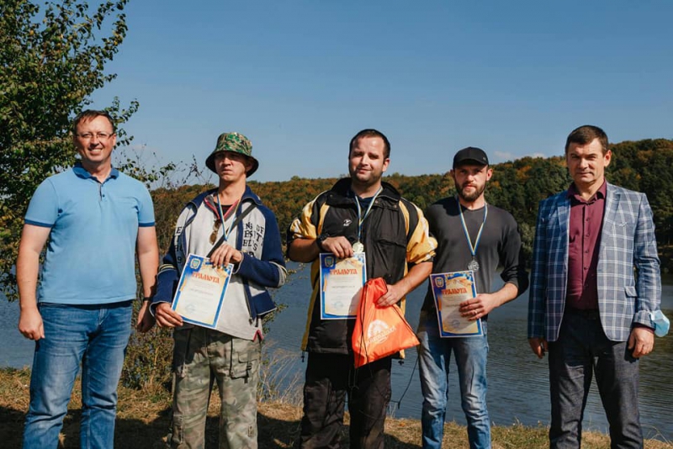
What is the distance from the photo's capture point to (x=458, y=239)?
397cm

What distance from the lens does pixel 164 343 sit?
6656 millimetres

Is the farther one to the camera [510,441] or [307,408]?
[510,441]

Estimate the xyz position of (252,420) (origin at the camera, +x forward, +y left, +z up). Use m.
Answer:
(3.55, 0.51, -1.20)

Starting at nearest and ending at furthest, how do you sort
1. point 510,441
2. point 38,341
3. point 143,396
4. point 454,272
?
point 38,341, point 454,272, point 510,441, point 143,396

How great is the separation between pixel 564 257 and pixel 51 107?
541 cm

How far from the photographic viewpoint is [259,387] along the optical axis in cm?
662

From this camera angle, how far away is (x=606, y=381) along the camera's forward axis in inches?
137

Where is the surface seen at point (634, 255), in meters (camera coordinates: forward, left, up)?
(3.57, -1.84, -0.19)

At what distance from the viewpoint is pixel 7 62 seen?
5.93 meters

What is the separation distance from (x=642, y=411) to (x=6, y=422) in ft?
34.0

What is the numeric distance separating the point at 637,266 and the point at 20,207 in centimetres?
605

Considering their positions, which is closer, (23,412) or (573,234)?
(573,234)

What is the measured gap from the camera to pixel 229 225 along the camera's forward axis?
3.59 metres

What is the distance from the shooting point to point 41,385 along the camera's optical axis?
317 cm

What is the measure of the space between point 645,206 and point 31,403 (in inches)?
149

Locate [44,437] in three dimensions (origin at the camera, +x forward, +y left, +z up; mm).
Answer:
(3164, 1599, -1166)

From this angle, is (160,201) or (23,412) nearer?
(23,412)

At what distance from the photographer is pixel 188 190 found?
702 cm

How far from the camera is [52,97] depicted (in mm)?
6148

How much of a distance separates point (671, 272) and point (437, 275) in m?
53.0

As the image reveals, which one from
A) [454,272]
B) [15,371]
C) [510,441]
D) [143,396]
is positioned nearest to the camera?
[454,272]

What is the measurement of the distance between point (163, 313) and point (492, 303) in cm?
208
